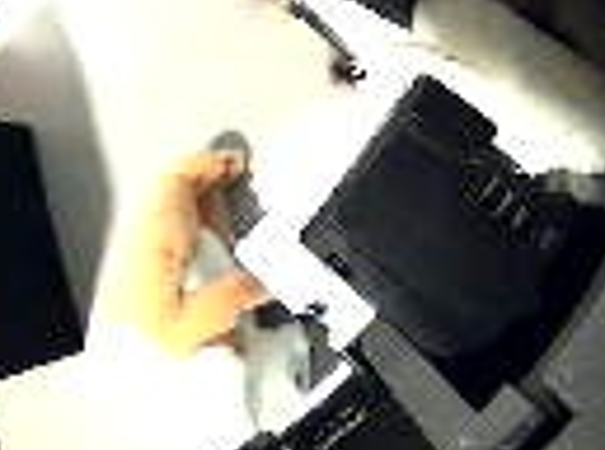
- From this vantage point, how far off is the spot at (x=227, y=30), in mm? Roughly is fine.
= 262
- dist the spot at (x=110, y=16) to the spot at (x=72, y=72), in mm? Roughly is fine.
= 75
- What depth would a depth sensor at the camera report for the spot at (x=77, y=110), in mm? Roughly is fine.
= 299
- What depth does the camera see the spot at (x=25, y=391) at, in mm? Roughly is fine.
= 327
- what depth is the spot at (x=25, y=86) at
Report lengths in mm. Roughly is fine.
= 318
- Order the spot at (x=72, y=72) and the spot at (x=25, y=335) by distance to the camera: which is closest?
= spot at (x=25, y=335)
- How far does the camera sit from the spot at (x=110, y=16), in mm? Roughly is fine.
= 287
